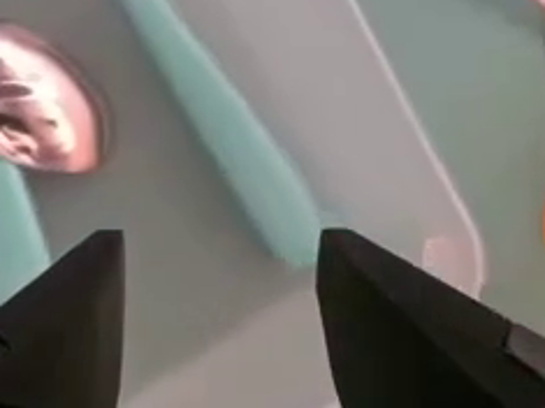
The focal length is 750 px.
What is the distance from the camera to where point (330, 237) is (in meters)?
0.109

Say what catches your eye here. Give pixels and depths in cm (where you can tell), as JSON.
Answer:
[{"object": "clear plastic square tray", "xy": [360, 126]}, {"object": "teal-handled steel spoons", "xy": [24, 100], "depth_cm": 20.5}]

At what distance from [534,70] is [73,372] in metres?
0.248

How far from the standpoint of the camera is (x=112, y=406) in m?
0.094

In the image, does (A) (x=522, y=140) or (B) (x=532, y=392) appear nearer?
(B) (x=532, y=392)

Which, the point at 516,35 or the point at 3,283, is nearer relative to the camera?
the point at 3,283

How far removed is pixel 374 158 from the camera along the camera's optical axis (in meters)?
0.257

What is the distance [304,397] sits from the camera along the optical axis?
0.815 feet

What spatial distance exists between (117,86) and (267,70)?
5.0 centimetres

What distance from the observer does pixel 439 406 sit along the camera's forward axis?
7.7 cm

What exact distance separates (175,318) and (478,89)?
0.133 metres

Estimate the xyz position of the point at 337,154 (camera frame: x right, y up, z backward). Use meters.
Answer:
(0.021, 0.017, -0.252)

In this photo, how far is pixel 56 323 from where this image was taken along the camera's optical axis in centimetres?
7.3

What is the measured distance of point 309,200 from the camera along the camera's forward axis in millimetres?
237

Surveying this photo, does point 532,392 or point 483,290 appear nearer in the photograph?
point 532,392

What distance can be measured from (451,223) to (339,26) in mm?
77

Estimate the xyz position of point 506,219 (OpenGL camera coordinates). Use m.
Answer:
(0.080, -0.005, -0.275)

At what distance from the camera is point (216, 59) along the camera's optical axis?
23.7cm
